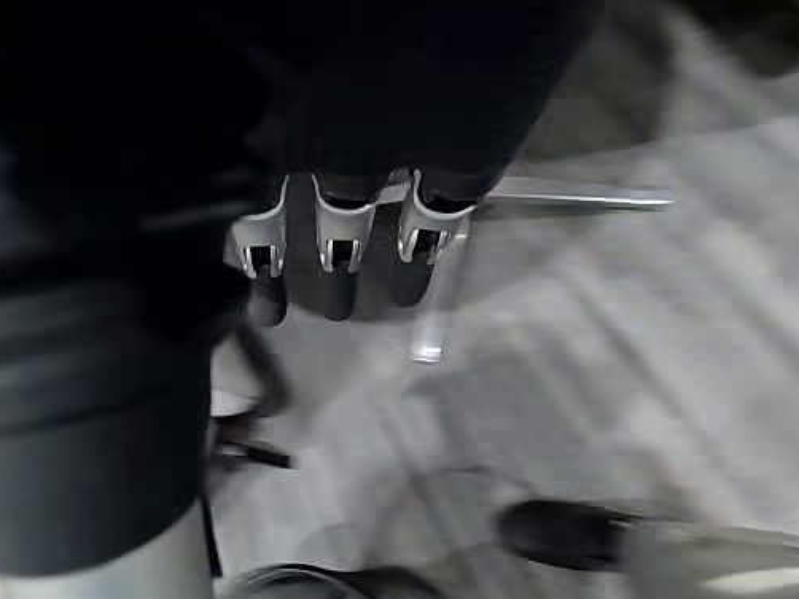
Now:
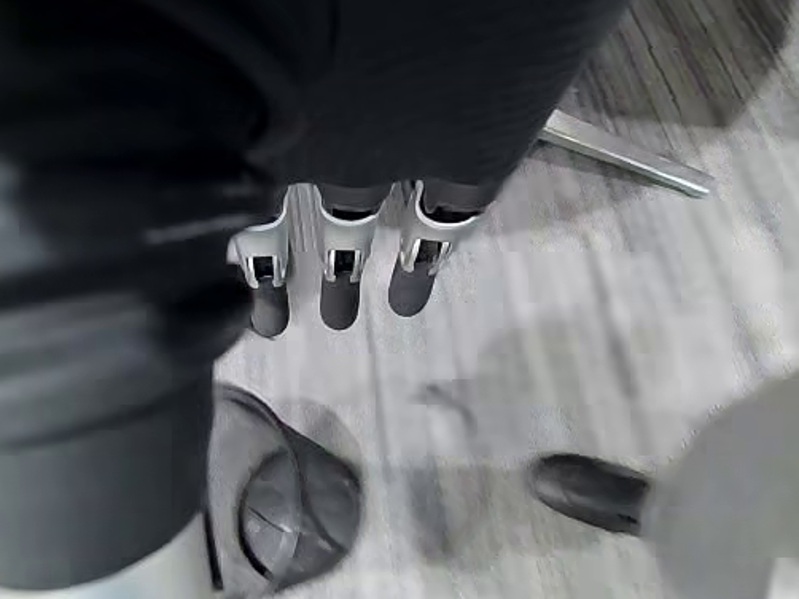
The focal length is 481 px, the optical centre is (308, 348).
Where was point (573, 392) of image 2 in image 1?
[623, 434]
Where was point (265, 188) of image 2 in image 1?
on the gripper
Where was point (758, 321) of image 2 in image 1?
[768, 307]
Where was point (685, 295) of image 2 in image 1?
[687, 304]
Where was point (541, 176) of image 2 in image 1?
[501, 234]
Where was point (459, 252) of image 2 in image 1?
[452, 328]
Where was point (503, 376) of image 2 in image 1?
[546, 438]
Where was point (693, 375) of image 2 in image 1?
[731, 380]
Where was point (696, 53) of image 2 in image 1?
[596, 85]
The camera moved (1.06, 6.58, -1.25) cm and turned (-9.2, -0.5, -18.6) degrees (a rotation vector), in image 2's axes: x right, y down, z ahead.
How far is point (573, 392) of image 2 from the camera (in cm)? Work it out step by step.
Same point in image 1: (623, 434)
Lens distortion: small
With the camera's turn undone = (623, 434) rotated by (9.2, 0.5, 18.6) degrees = (588, 451)
Parallax in y = 451 - 392 = 59 px
Pixels from centre = 451 - 348 = 103 px
Depth = (focal length · move down - pixels from centre · move ahead) / parallax = (481 · 6.58 - 103 · (-1.25)) / 59 = (3164.98 - (-128.75)) / 59 = 3293.73 / 59 = 55.8 cm
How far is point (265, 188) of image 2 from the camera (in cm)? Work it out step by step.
Same point in image 1: it moves with the camera, so can't triangulate
Estimated depth ≈ 6.7 cm
